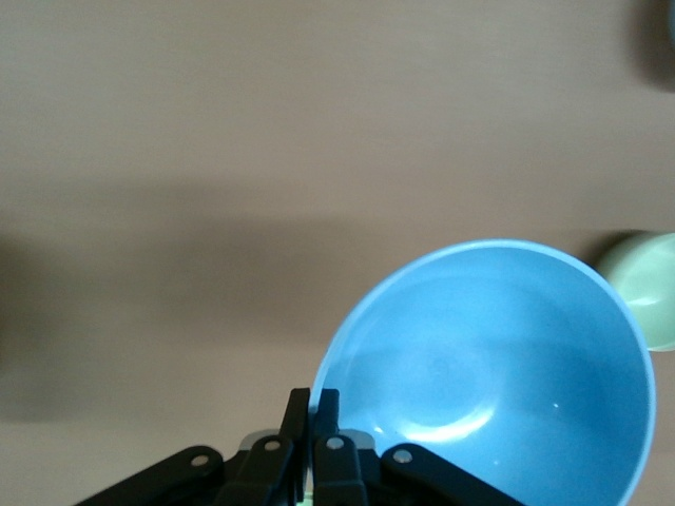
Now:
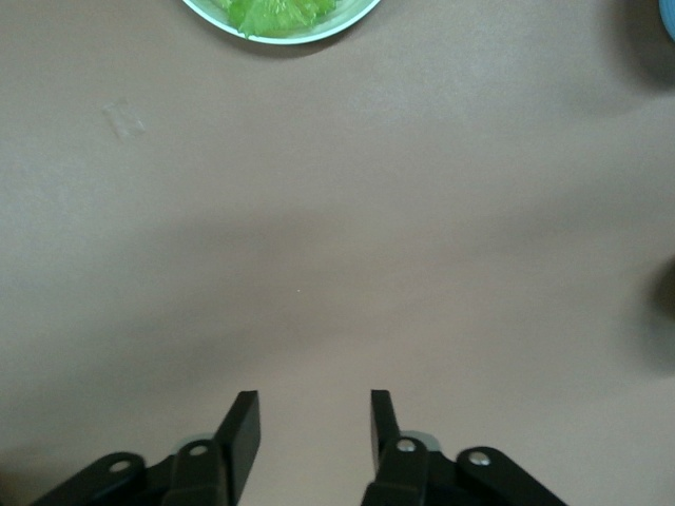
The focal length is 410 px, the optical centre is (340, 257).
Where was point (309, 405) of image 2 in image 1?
[265, 258]
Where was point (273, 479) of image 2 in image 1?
[210, 317]
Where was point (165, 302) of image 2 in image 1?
[168, 115]
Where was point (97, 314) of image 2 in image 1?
[100, 104]
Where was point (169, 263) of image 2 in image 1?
[184, 79]
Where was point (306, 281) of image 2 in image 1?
[300, 142]
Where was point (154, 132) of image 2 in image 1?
out of view
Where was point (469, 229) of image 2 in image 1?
[453, 145]
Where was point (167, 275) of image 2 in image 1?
[178, 90]
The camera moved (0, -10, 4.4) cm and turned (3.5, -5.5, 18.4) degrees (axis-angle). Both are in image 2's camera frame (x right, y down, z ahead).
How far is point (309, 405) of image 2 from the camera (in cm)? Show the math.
Same point in image 1: (265, 258)
Lens distortion: small
With the camera's turn undone = (265, 258) rotated by (-3.5, 5.5, -18.4) degrees = (312, 300)
Shift in y = 300 - 405 = -105 px
Pixels from centre = 300 - 257 = 43 px
Depth = (focal length * move down - pixels from centre * move ahead) / shift = (410 * (-10) - 43 * 4.4) / (-105) = (-4100 - 189.2) / (-105) = -4289.2 / (-105) = 40.8 cm
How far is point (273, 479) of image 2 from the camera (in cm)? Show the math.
Same point in image 1: (210, 317)
Lens distortion: small
With the camera's turn undone = (210, 317) rotated by (-3.5, 5.5, -18.4) degrees = (279, 372)
Shift in y = 372 - 479 = -107 px
Pixels from centre = 372 - 257 = 115 px
Depth = (focal length * move down - pixels from centre * move ahead) / shift = (410 * (-10) - 115 * 4.4) / (-107) = (-4100 - 506) / (-107) = -4606 / (-107) = 43.0 cm
